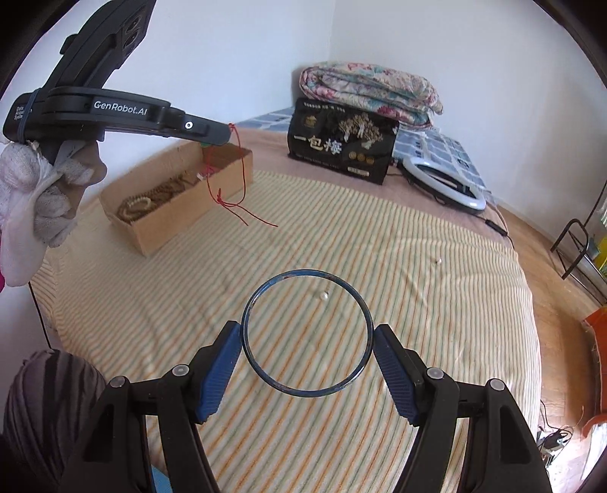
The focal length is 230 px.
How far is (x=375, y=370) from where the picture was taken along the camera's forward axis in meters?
0.211

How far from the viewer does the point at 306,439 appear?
16.2 centimetres

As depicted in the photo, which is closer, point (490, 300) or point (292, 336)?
point (292, 336)

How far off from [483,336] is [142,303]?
1.462 feet

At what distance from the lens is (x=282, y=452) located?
0.152 m

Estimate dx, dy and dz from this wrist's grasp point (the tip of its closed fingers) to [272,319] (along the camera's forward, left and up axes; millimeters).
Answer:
(113, 35, -23)

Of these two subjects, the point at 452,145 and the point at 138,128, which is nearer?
the point at 138,128

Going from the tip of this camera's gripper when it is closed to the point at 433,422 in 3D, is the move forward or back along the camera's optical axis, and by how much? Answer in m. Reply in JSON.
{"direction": "back", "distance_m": 0.081}

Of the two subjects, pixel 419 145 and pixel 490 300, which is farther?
pixel 419 145

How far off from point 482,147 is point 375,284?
1.674 metres

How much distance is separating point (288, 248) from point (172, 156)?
0.330m

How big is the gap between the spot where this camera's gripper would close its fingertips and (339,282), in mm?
34

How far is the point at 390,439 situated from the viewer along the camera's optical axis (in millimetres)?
162

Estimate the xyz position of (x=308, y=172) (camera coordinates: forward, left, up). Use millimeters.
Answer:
(470, -8, 194)

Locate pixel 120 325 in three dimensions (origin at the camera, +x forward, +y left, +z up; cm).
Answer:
(20.9, 22.2, -7.4)

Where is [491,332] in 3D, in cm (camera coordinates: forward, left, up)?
(24.1, -26.3, -9.7)

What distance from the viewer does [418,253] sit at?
32.7cm

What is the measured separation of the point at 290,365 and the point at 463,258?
1.070 ft

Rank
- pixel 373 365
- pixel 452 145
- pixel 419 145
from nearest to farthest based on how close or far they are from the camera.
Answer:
pixel 373 365 < pixel 419 145 < pixel 452 145

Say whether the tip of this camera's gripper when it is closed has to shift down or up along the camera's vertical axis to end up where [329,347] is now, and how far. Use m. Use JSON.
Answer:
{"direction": "down", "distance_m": 0.048}

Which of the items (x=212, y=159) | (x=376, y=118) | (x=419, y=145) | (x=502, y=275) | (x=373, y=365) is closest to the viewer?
(x=373, y=365)

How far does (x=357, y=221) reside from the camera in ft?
1.194

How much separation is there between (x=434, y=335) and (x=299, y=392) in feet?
0.688

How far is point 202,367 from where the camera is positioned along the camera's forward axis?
0.250 feet

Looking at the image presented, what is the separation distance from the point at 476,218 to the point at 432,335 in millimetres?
379

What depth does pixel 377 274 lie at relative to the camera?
0.294 m

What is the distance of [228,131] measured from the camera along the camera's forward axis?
0.526 feet
